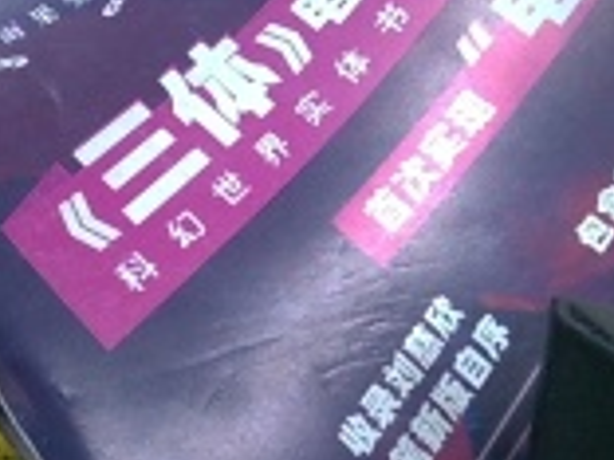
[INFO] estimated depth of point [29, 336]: 4 inches.
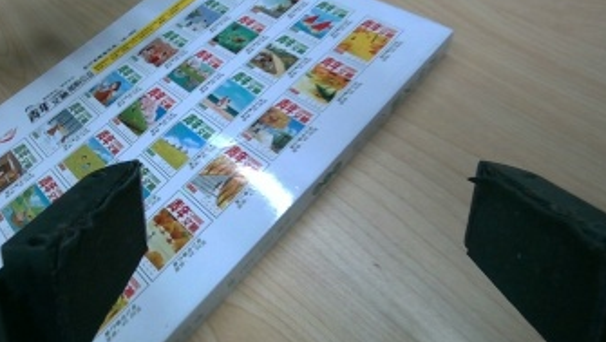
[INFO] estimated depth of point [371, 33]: 9 inches.
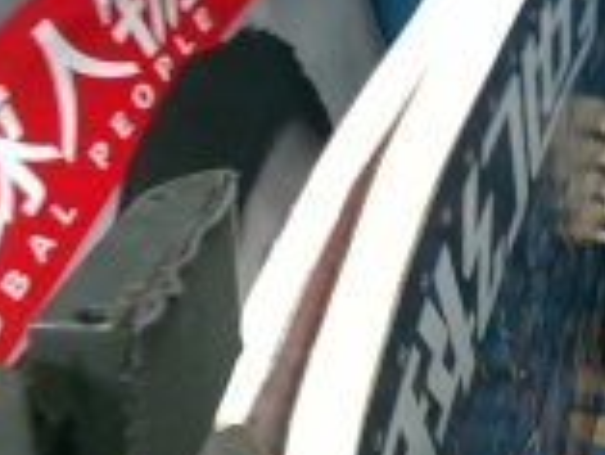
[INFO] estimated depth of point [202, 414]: 3 inches.
